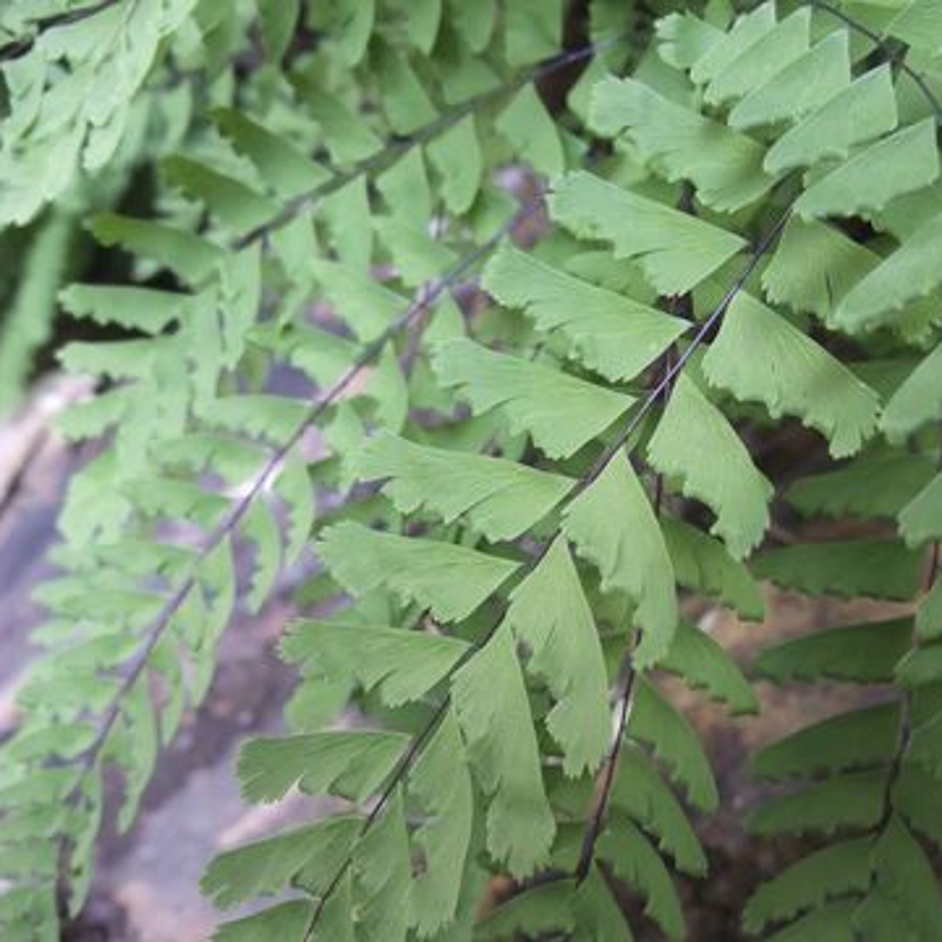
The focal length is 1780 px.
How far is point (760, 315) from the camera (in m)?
0.151
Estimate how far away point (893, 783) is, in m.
0.159
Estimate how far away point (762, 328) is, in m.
0.150
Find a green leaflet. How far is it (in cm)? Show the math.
Pixel: (503, 754)
Opposite edges: (485, 645), (527, 875)
Size in the image = √((527 − 485)² + (875 − 645)²) = 234 px
Actual size ≈ 1.9 cm
Distance = focal length × actual size / size in the image = 1780 × 1.9 / 234 = 14.5 cm
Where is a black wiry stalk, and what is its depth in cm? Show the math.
Pixel: (621, 715)
Opposite edges: (579, 883), (689, 296)
Size in the image = √((689 − 579)² + (883 − 296)²) = 597 px
Actual size ≈ 5.4 cm
Distance = focal length × actual size / size in the image = 1780 × 5.4 / 597 = 16.1 cm
